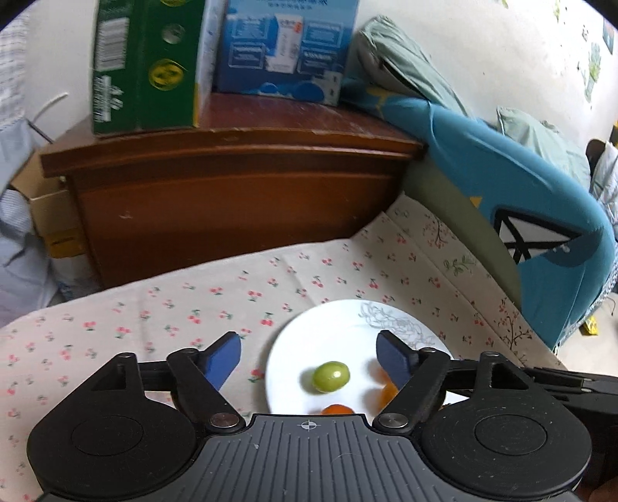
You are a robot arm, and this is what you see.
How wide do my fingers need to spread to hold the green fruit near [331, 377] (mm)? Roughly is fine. 35mm
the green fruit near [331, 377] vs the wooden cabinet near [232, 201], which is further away the wooden cabinet
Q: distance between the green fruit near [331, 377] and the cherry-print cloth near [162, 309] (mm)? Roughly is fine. 188mm
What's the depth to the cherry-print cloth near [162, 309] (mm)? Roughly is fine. 278mm
